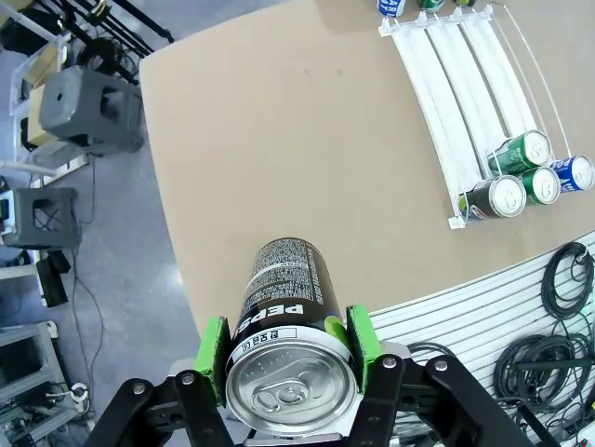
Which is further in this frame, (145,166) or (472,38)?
(145,166)

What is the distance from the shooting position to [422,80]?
0.518m

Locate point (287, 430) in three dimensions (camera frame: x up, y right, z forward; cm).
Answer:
(-8.4, -0.4, 12.2)

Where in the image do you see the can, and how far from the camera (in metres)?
[283,299], 0.145 metres

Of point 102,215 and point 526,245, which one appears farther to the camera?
point 102,215

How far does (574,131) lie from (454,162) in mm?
302

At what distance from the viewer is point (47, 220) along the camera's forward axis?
64.48 inches

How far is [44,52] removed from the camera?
139.9 cm

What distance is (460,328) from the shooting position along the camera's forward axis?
66.2cm

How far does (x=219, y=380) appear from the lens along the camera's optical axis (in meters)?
0.117

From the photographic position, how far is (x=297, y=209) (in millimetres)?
554

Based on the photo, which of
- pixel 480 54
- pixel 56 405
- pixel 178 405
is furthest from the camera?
pixel 56 405

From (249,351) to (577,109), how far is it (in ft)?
2.463

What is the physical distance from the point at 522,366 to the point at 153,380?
1.676 meters

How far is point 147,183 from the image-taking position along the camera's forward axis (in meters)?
1.539

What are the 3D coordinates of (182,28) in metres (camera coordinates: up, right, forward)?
(1.055, -0.606, 1.501)

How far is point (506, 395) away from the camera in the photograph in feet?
2.024

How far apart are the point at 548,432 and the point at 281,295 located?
72.4 centimetres
